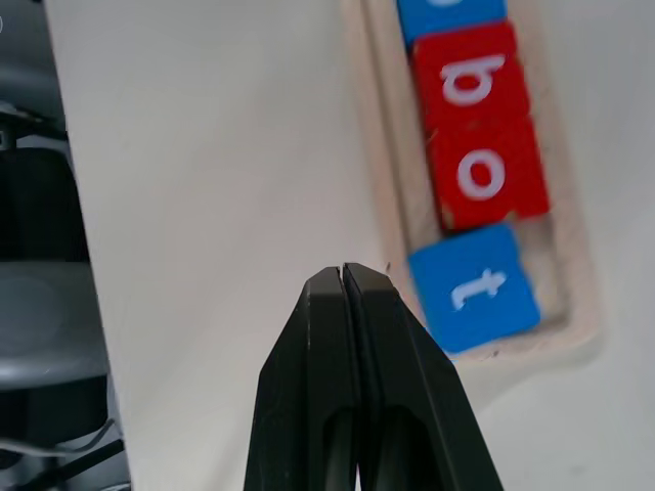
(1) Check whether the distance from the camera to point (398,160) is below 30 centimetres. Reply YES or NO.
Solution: YES
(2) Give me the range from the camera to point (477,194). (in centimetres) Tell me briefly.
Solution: Looking through the camera, point (477,194) is about 12.0 centimetres away.
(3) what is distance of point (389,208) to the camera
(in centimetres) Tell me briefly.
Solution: Point (389,208) sits 13.2 centimetres from the camera.
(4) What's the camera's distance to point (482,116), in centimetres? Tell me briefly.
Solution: Judging by eye, point (482,116) is 12.1 centimetres from the camera.
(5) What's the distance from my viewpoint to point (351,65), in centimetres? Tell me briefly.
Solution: Looking through the camera, point (351,65) is about 14.5 centimetres away.
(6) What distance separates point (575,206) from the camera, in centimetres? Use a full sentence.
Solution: In this image, the depth of point (575,206) is roughly 12.6 centimetres.
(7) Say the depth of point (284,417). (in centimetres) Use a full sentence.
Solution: The estimated depth of point (284,417) from the camera is 5.7 centimetres.
